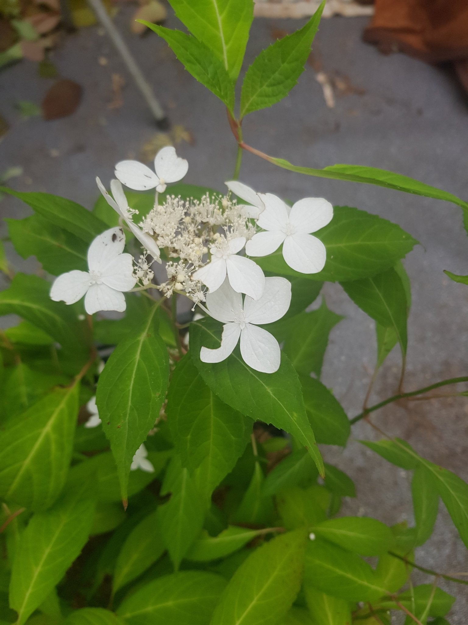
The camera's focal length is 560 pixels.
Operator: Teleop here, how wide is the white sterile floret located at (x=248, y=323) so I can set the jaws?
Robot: About 3.3 cm.
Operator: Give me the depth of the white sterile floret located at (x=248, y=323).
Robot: About 19.3 cm.
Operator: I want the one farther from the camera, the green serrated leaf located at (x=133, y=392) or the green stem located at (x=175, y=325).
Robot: The green stem.
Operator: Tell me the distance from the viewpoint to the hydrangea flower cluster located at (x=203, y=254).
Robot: About 20.5 cm.
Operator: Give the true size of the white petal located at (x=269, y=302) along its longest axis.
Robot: About 2.0 cm.
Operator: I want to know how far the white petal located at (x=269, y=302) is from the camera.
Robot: About 18.9 cm.
